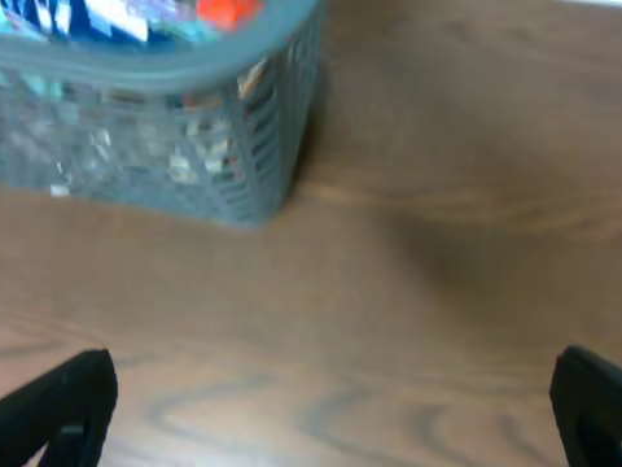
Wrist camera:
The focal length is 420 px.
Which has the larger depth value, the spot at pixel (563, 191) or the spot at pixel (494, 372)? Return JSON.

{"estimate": "spot at pixel (563, 191)"}

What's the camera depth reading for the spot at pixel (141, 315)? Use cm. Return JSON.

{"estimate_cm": 40.9}

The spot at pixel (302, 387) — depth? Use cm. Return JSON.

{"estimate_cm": 37.8}

